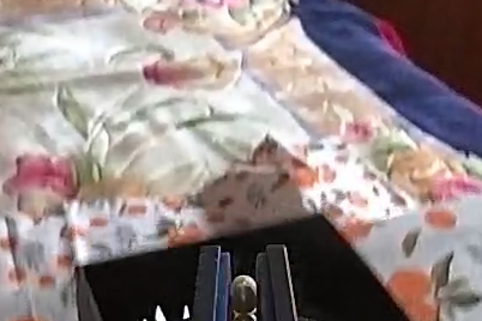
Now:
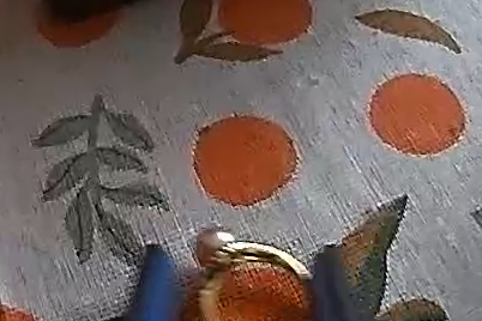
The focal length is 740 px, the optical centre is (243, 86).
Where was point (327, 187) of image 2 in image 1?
out of view
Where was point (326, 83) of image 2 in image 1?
out of view
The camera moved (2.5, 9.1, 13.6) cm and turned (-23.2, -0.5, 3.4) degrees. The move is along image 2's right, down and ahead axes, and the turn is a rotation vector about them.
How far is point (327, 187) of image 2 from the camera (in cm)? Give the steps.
In image 1: out of view, so can't triangulate
Depth ≈ 14.5 cm
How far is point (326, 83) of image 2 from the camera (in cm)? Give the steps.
In image 1: out of view, so can't triangulate
Depth ≈ 16.0 cm
